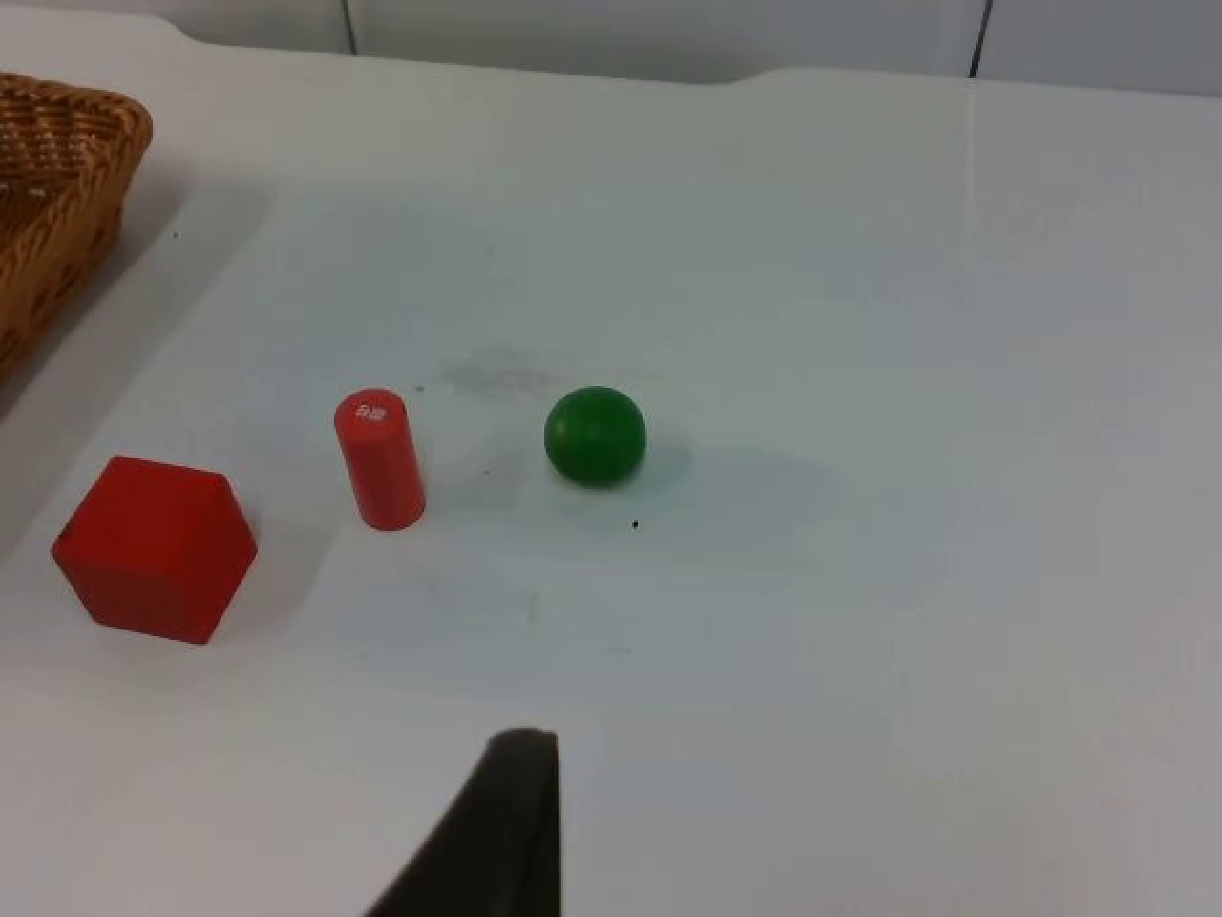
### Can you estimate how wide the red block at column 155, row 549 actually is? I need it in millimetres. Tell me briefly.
65 millimetres wide.

